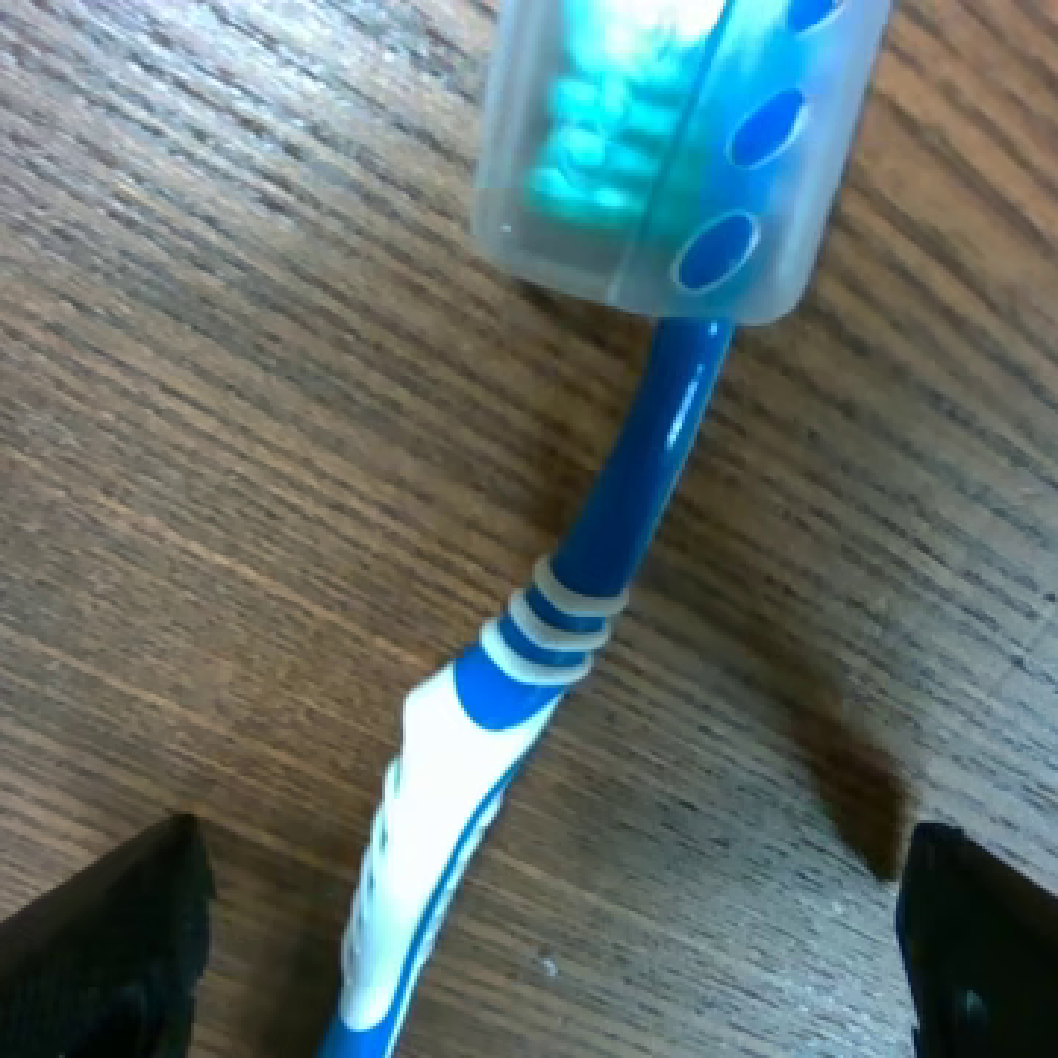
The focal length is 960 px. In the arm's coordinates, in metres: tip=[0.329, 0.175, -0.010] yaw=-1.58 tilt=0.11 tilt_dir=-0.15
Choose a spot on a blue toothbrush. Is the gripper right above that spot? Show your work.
Blue toothbrush: pixel (671, 104)
Where the gripper would land: (549, 852)
Error right in the image ≈ 0.008 m
Error up in the image ≈ 0.070 m
Image right, in the arm's axes = (cos(yaw), sin(yaw)) = (cos(-1.58), sin(-1.58)) = (-0.009, -1.000)
Image up, in the arm's axes = (-sin(yaw), cos(yaw)) = (1.000, -0.009)
Move = error right · image right + error up · image up = 0.008 · (-0.009, -1.000) + 0.070 · (1.000, -0.009) = (0.070, -0.009) m
Target = tip + move = (0.329, 0.175) + (0.070, -0.009) = (0.399, 0.166) m
Distance to move = √(0.070² + (-0.009)²) = 0.071 m
Lined up (within 0.02 m)? 0.071 ≥ 0.02, so no
